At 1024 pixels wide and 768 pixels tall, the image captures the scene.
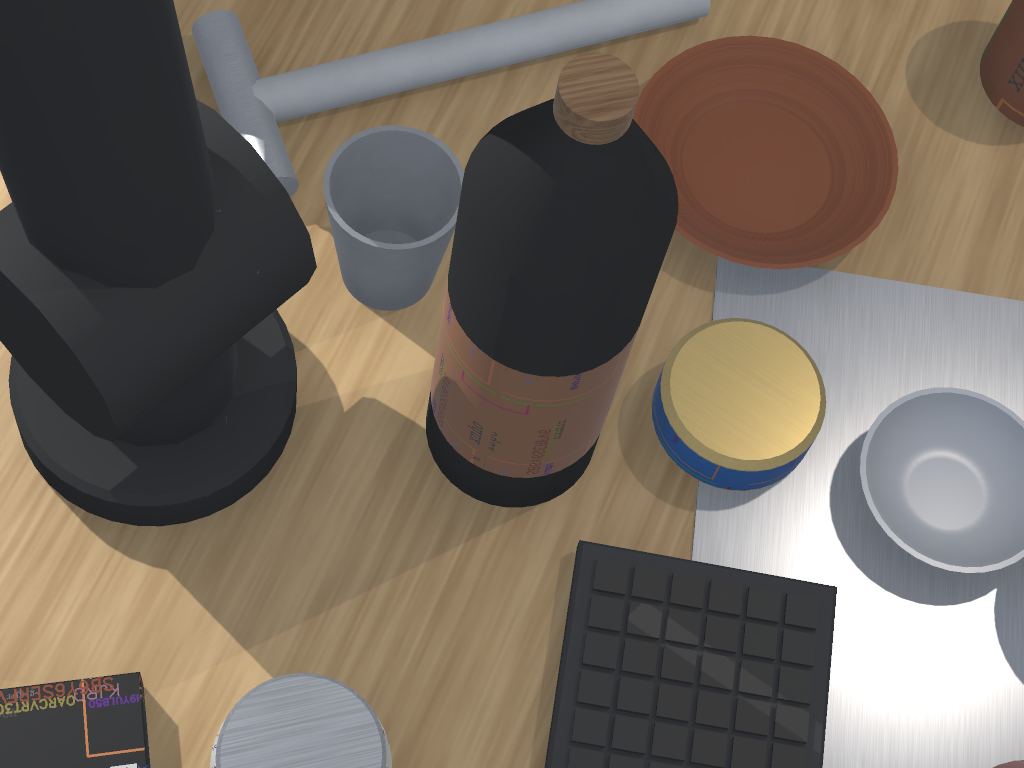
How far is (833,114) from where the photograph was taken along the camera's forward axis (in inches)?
41.72

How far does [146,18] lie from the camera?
0.670m

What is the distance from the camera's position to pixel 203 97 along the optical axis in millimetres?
1038

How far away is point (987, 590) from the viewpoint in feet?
3.151

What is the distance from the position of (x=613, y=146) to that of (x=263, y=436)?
0.289 m

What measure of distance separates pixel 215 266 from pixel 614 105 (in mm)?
199

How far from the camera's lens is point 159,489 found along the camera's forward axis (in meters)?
0.902

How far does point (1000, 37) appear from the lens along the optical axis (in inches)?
41.71

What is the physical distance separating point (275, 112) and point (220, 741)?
37.2 cm

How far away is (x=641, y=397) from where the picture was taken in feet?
3.242

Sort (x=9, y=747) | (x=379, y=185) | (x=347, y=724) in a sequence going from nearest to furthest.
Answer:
(x=347, y=724), (x=9, y=747), (x=379, y=185)

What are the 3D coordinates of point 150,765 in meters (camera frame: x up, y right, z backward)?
(-0.177, -0.168, -0.882)

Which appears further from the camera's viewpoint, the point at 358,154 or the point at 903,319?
the point at 903,319

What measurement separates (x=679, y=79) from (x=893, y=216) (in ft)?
0.462

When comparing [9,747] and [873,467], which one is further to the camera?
[873,467]

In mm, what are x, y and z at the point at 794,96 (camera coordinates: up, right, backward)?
(161, 159, -1065)

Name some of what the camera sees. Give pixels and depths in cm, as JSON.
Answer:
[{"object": "bottle", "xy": [547, 286], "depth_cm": 74.4}, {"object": "cup", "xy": [392, 207], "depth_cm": 99.4}]

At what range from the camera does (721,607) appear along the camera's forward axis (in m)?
0.924
